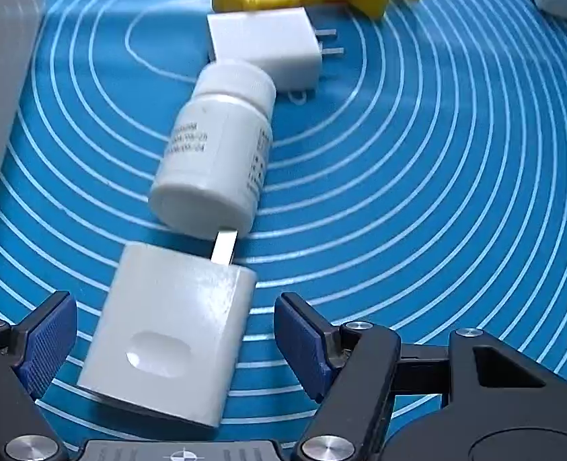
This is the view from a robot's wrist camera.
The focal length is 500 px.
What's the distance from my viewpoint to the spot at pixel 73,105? Around 206 mm.
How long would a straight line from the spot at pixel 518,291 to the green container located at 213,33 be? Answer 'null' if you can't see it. null
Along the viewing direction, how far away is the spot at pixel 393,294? That's 187 mm.
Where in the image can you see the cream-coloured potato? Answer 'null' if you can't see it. null
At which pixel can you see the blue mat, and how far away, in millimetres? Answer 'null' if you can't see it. 455,153, 218 mm
